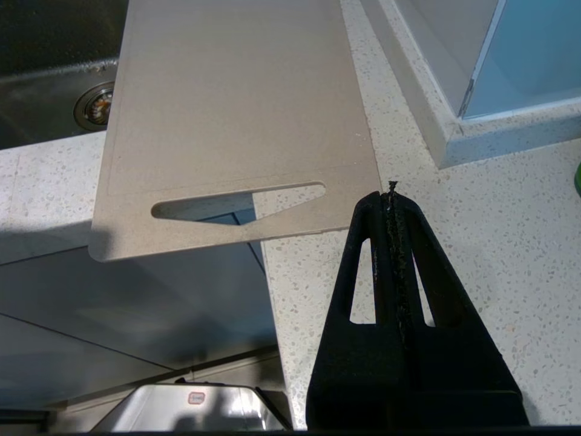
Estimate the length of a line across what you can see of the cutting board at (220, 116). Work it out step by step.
Physical span ≈ 24.3 cm
Endpoints: (107, 132), (360, 98)
Span in pixels = √((360 − 107)² + (132 − 98)²) = 255 px
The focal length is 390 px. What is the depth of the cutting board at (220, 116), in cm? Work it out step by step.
Distance = focal length × physical span / span in pixels = 390 × 24.3 / 255 = 37.2 cm
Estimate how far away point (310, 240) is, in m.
0.32
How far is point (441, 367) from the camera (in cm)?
7.5
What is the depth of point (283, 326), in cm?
28.5
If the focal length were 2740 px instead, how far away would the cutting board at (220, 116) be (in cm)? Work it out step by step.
Distance = focal length × physical span / span in pixels = 2740 × 24.3 / 255 = 261.1 cm
